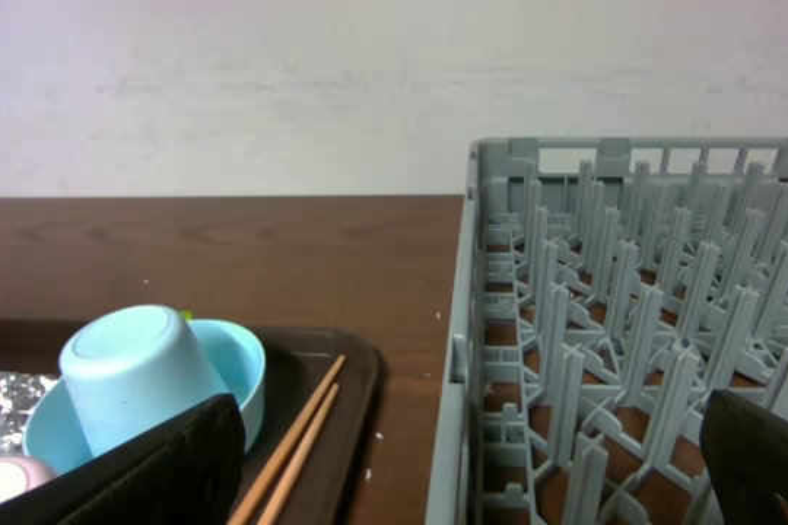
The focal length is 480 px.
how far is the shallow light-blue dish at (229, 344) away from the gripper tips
around 0.261 m

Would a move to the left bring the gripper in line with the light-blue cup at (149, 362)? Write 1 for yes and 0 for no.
1

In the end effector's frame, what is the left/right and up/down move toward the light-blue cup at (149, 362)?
left: 0.155 m, down: 0.072 m

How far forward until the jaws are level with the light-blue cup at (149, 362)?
around 0.118 m

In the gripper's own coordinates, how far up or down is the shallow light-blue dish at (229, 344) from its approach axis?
down: 0.106 m

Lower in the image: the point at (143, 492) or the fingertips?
the point at (143, 492)

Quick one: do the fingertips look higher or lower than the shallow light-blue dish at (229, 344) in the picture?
lower

